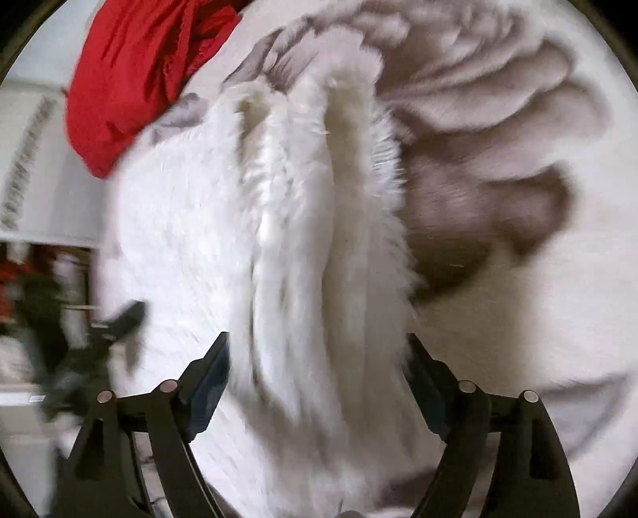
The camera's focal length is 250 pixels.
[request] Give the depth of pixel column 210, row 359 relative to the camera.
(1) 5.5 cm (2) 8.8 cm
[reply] (2) 8.8 cm
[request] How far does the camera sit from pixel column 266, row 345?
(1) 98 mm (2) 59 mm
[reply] (1) 98 mm
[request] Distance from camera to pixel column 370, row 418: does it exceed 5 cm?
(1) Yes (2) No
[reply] (1) Yes
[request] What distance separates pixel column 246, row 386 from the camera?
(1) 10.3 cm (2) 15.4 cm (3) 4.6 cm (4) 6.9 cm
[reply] (1) 10.3 cm
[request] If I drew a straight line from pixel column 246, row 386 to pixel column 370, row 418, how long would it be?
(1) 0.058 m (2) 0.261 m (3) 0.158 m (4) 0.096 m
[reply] (1) 0.058 m
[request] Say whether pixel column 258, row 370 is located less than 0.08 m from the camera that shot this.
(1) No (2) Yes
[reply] (1) No
